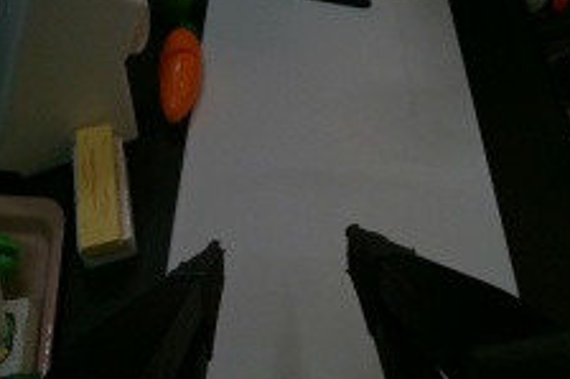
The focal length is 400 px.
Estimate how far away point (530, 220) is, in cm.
37.2
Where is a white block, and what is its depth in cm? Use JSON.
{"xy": [67, 1], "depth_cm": 24.5}
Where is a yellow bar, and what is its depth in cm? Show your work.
Pixel: (105, 192)
Edges: (74, 197), (127, 194)
Apparent size = √((127 - 74)² + (197 - 194)²) = 53 px
Actual size ≈ 3.7 cm
Depth = focal length · actual size / apparent size = 400 · 3.7 / 53 = 27.9 cm
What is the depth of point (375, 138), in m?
0.385
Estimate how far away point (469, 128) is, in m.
0.405
